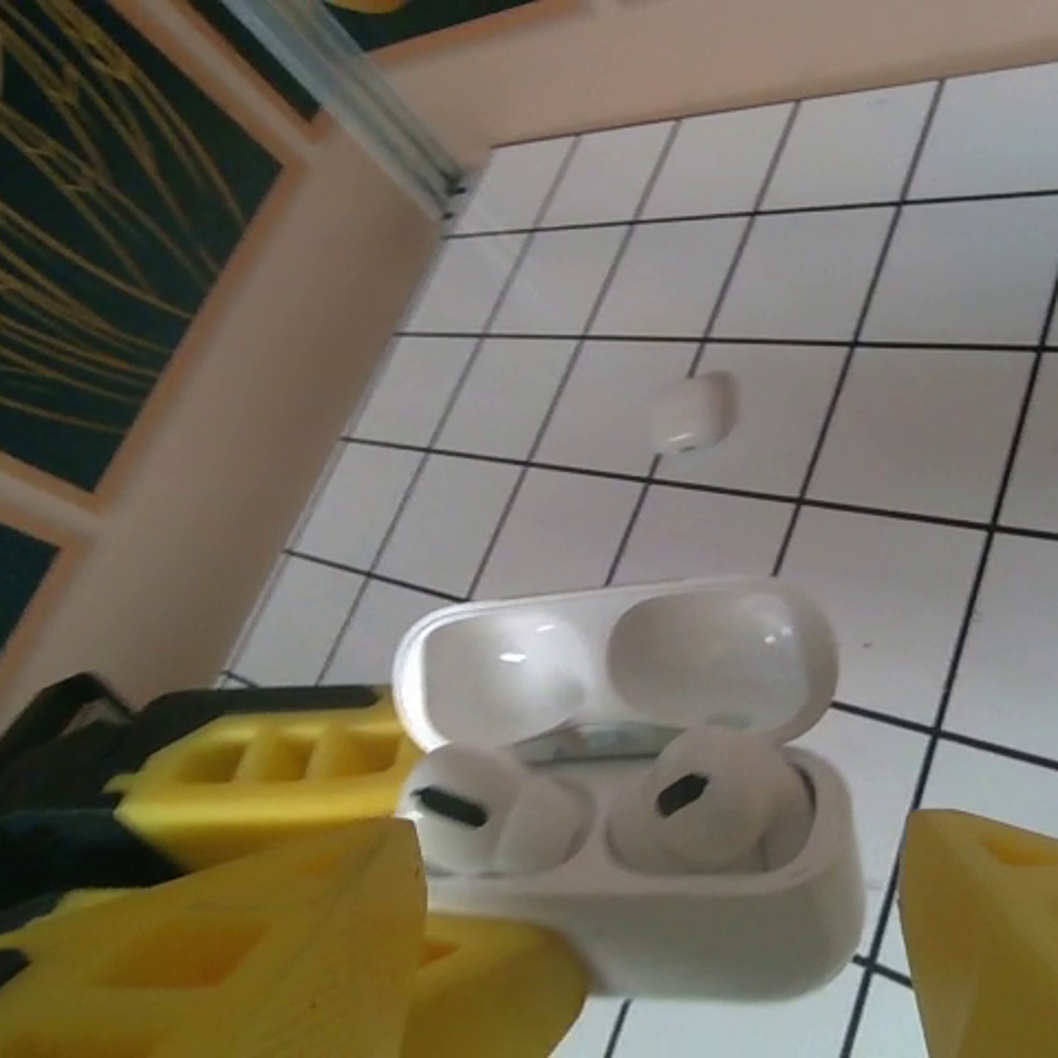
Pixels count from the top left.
**What's bigger in reality, the tile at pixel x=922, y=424 or the white earbud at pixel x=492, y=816? Answer in JSON.**
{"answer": "tile"}

**The tile is the goal: which vertical direction on screen gets the white earbud there? Answer in JSON.**
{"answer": "up"}

**Which direction, right or left, would a robot push the tile to get it to the white earbud? Answer in JSON.**
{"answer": "left"}

**When the tile is moved over to the white earbud, does it end up farther from the camera or closer to it? Answer in JSON.**
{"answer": "closer"}

